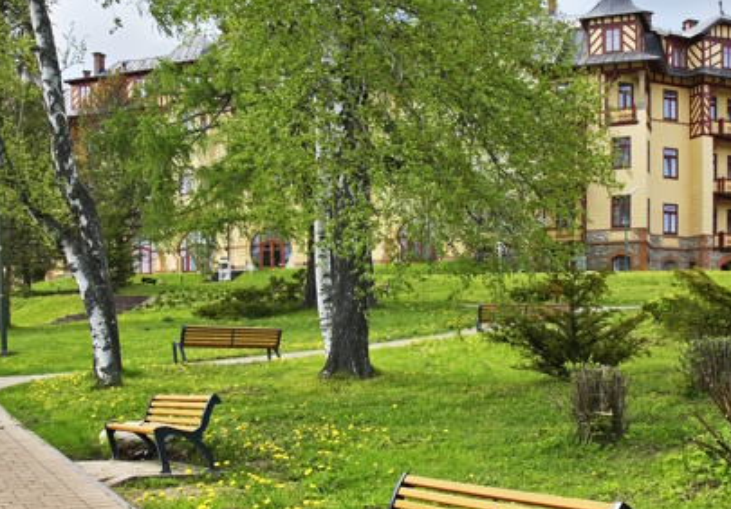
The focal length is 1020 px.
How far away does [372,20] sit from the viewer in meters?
12.1

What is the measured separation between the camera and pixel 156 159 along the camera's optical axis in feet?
81.5

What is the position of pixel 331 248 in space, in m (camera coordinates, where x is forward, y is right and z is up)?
(13.62, -0.45, 0.09)

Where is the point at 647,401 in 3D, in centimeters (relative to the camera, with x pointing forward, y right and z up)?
(1227, 339, -176)

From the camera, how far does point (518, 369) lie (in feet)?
50.7

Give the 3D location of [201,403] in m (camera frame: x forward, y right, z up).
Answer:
(10.09, -1.60, -1.45)

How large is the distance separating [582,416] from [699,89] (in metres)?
45.0

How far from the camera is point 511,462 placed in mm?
9270

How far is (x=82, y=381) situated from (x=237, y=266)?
39.5 m

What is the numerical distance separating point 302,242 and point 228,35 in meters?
3.11

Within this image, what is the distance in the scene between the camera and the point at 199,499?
8.45 m

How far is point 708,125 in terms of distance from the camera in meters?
51.0

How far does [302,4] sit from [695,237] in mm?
43249

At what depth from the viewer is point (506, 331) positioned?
14516mm

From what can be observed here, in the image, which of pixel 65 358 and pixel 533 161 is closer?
pixel 533 161

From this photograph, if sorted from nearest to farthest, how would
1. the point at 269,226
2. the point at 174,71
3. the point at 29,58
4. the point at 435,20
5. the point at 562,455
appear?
1. the point at 562,455
2. the point at 435,20
3. the point at 269,226
4. the point at 29,58
5. the point at 174,71

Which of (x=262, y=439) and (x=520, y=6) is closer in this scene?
(x=262, y=439)

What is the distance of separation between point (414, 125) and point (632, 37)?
39601mm

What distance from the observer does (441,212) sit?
1278cm

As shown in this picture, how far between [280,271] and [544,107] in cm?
3827

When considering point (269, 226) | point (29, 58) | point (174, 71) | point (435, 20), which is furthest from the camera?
point (174, 71)

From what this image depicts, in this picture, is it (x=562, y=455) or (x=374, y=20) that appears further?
(x=374, y=20)

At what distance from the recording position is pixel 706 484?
26.3 feet
